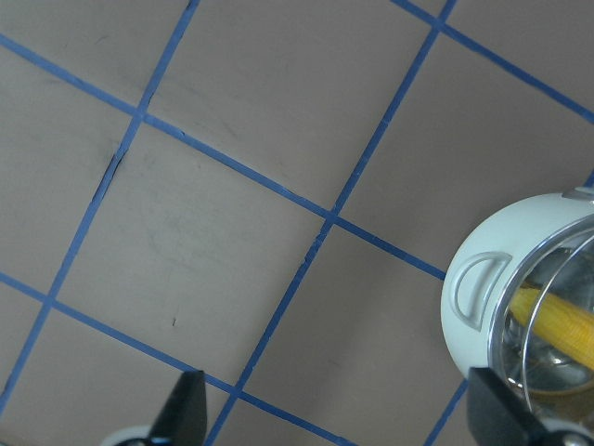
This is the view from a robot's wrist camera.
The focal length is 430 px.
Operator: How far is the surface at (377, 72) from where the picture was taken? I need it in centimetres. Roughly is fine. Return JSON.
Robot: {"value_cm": 47}
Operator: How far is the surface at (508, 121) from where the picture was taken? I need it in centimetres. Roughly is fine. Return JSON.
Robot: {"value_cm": 48}
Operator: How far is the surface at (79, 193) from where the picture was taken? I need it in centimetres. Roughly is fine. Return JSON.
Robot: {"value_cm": 48}
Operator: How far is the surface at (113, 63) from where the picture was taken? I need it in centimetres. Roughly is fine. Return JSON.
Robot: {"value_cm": 46}
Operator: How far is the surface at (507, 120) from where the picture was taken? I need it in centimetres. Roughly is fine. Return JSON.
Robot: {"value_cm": 48}
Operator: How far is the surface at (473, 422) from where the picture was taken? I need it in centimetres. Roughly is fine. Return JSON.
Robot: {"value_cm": 14}
